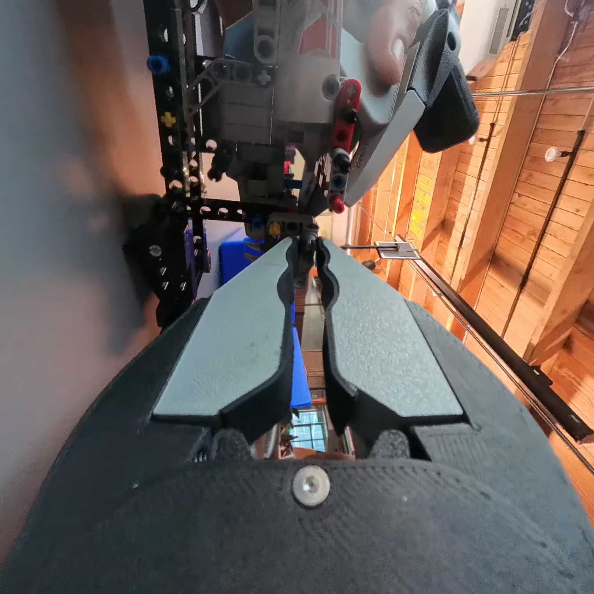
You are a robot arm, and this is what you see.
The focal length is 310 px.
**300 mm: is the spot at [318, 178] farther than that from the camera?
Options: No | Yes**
No

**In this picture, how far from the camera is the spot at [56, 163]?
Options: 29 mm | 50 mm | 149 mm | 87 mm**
87 mm

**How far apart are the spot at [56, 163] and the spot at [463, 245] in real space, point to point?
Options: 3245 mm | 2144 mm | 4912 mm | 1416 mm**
4912 mm

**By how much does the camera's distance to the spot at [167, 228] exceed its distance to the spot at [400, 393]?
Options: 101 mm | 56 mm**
56 mm

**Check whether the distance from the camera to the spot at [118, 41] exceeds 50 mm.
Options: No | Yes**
Yes

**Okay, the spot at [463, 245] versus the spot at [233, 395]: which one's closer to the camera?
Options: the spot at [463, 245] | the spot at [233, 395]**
the spot at [233, 395]

